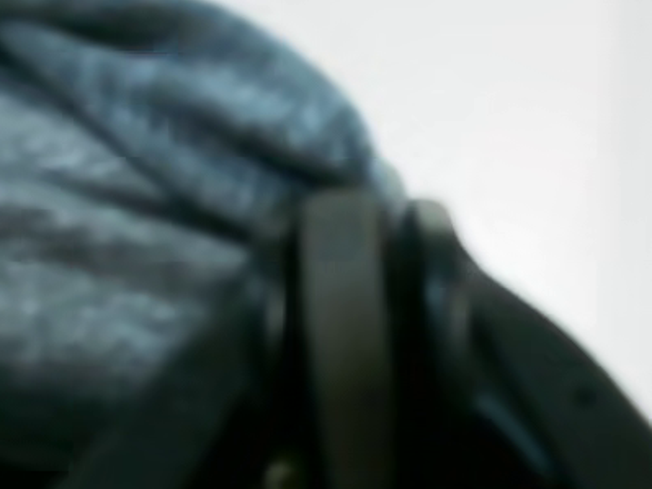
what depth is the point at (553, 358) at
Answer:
3.4 in.
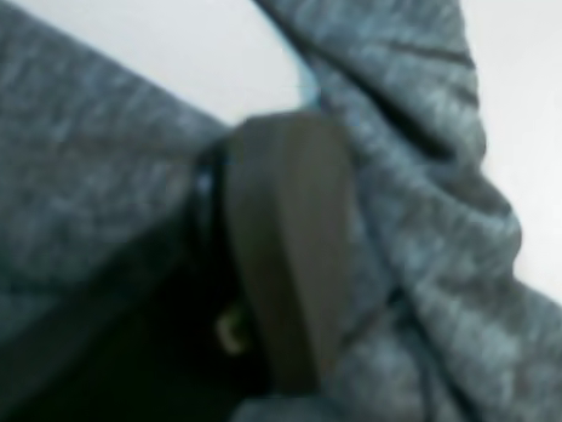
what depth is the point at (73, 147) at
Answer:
7.4 in.
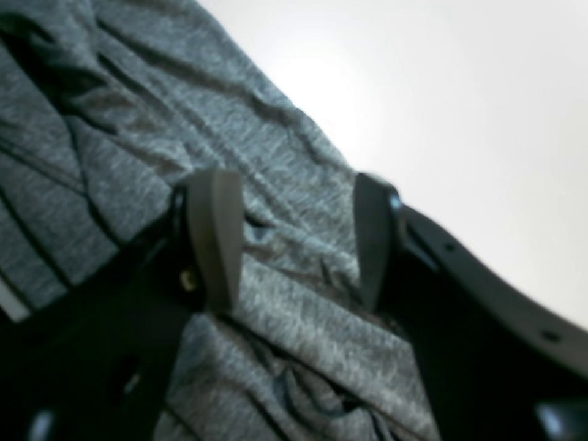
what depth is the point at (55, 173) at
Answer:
6.9 in.
